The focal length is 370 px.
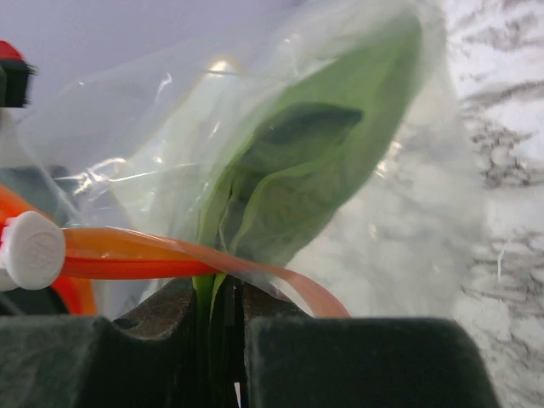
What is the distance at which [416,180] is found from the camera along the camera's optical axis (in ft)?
1.276

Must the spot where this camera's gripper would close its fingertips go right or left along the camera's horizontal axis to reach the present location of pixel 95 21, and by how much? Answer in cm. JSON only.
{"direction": "left", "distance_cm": 27.9}

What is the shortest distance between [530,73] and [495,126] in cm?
5.7

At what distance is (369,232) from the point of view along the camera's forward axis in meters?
0.400

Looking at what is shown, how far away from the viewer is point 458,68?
1.373ft

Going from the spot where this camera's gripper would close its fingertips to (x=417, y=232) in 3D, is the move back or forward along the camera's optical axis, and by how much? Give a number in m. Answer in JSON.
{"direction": "forward", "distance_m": 0.214}

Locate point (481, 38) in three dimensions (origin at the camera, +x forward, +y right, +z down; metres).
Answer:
(0.416, 0.225, -0.179)

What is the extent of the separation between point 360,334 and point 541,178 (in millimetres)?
346

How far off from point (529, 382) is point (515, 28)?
33.3 centimetres

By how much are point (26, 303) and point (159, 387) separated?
10.5cm

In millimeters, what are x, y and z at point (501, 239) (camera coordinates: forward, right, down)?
(309, 183, 28)

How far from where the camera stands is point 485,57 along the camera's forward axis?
40.0cm

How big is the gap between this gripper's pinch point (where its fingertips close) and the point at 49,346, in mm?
117

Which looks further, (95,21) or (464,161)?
(95,21)

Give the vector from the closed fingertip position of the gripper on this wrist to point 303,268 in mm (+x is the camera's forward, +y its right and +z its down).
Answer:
(292, 56, 57)

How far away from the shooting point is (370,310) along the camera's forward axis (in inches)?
14.07

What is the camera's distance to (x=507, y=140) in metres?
0.342

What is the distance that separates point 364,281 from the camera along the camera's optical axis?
0.376 m

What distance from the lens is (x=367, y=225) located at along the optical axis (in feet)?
1.332

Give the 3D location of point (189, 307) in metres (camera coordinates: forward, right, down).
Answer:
(0.086, -0.020, 0.025)

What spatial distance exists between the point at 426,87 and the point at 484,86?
65 millimetres

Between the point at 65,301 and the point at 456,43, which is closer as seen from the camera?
the point at 65,301

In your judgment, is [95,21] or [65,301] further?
[95,21]

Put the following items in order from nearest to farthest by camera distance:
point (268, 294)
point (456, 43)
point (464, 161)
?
point (268, 294) → point (464, 161) → point (456, 43)

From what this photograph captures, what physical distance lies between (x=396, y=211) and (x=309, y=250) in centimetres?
11.2

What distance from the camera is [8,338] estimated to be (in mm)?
31

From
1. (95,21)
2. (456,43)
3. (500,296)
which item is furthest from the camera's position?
(95,21)
